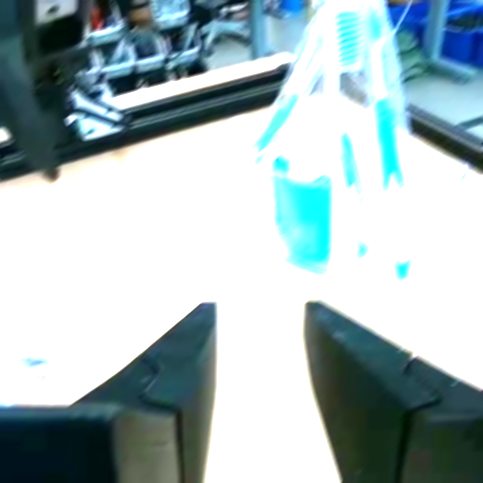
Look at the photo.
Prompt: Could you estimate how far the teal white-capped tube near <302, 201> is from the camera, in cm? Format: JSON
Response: {"value_cm": 28.9}

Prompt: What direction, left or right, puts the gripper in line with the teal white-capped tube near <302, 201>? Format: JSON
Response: {"value": "right"}

